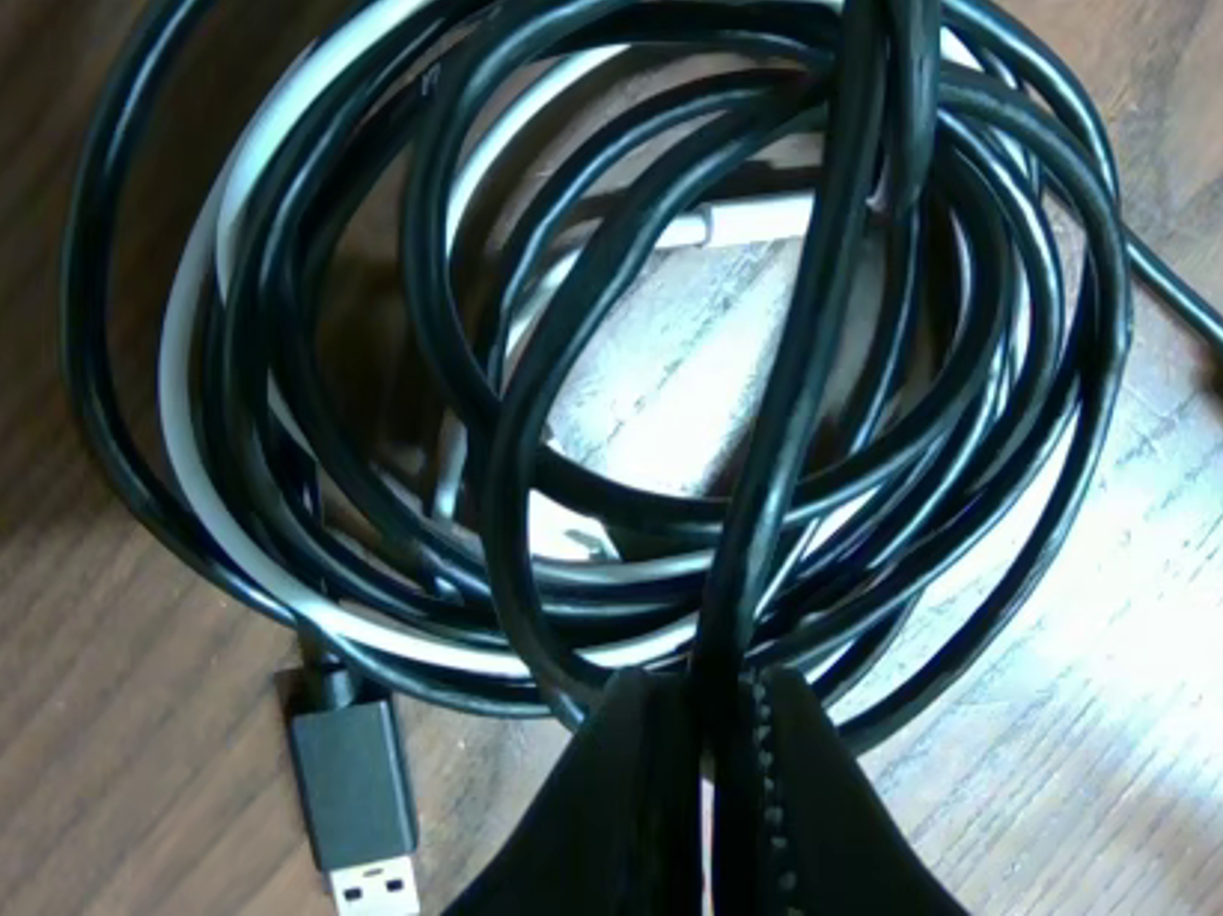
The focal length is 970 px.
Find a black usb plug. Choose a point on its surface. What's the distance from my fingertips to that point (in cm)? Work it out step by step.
Where the fingertips would meet: at (699, 724), depth ≈ 9.5 cm
Black usb plug: at (349, 753), depth ≈ 13.6 cm
Ahead = object depth - fingertip depth = 13.6 - 9.5 = 4.1 cm
Right of the fingertips ≈ -5.0 cm
Down from the fingertips ≈ 1.9 cm
Distance = sqrt(ahead^2 + right^2 + down^2) = sqrt(4.1^2 + (-5.0)^2 + 1.9^2) = 6.7 cm
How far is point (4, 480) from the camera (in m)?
0.120
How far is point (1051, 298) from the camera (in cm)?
13.1
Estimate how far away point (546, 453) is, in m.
0.116
